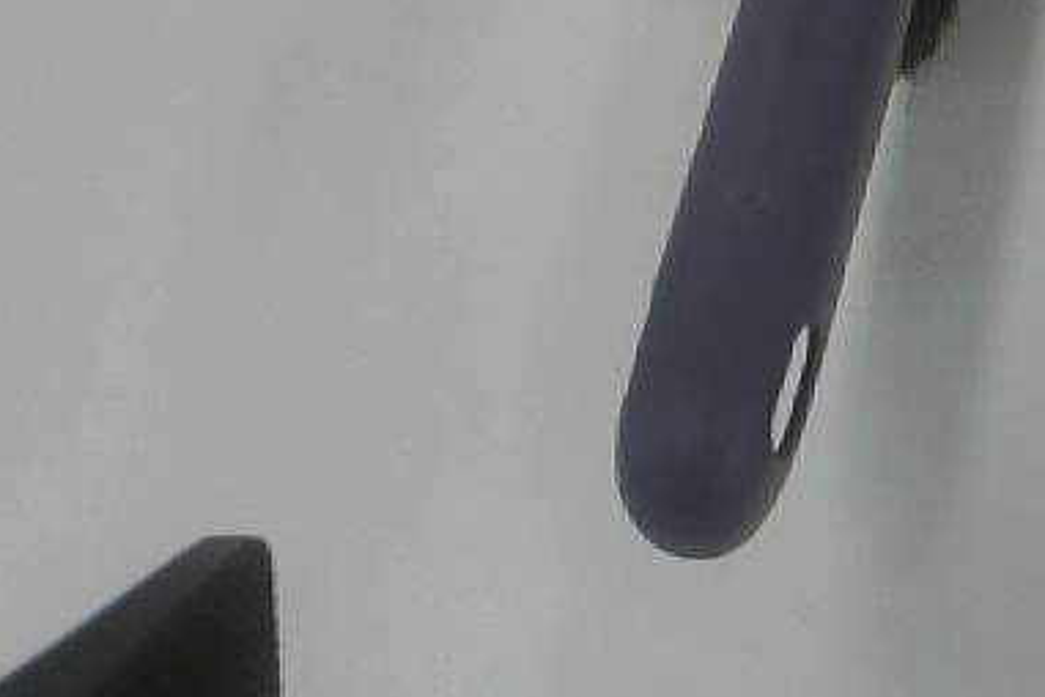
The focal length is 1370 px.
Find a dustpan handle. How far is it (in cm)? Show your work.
Pixel: (761, 240)
Edge pixels: (720, 76), (879, 120)
Span in the image = √((879 - 720)² + (120 - 76)²) = 165 px
Physical span ≈ 2.7 cm
Depth = focal length × physical span / span in the image = 1370 × 2.7 / 165 = 22.4 cm
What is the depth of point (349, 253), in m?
0.36
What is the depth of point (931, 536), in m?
0.33
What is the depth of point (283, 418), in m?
0.35
